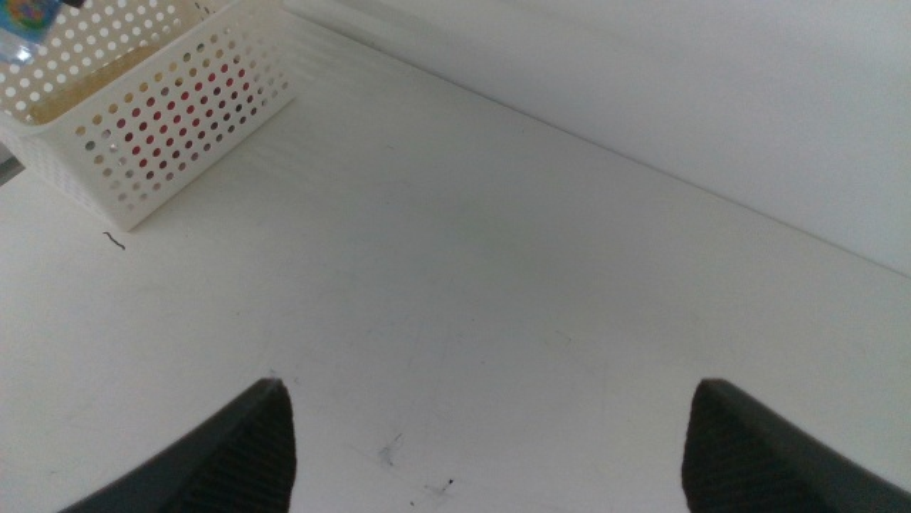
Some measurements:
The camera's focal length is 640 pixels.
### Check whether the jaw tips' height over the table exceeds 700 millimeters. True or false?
false

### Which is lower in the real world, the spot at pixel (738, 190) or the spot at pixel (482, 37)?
spot at pixel (738, 190)

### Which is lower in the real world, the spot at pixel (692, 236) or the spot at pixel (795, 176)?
spot at pixel (692, 236)

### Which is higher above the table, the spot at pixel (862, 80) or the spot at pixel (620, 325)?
spot at pixel (862, 80)

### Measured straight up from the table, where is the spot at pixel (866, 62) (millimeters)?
176

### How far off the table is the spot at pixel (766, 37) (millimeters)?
169

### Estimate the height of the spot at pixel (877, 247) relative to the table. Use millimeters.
18

